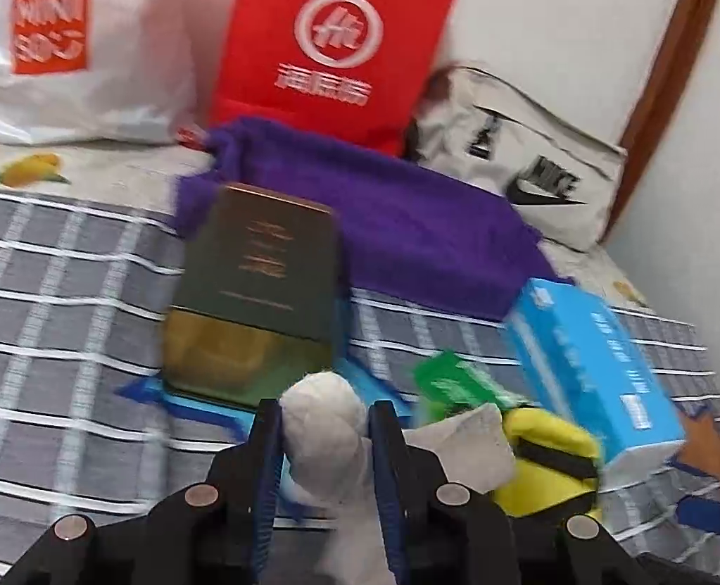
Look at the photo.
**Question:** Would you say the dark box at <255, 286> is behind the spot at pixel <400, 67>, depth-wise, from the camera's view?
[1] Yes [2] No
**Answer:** 2

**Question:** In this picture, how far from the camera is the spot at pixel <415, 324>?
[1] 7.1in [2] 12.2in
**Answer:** 2

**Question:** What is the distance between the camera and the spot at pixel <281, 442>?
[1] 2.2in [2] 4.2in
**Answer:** 2

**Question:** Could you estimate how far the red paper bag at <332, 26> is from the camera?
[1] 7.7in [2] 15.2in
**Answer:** 2

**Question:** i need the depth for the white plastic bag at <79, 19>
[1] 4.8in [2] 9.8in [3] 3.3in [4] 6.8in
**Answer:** 2

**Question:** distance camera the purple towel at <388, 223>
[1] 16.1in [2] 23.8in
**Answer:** 1

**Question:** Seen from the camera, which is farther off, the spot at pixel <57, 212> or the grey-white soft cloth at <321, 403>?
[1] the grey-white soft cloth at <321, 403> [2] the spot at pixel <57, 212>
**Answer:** 2

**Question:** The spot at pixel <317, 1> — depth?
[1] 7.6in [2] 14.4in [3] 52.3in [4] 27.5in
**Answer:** 2

